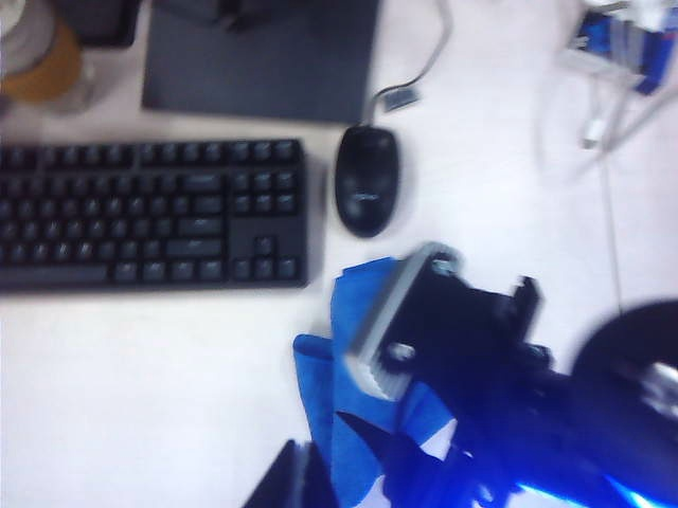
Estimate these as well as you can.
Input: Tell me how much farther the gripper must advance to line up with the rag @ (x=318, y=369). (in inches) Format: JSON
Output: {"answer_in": 9.5}
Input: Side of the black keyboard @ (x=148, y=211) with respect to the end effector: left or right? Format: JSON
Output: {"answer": "left"}
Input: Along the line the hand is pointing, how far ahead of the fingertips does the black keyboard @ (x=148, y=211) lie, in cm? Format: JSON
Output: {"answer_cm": 32.4}
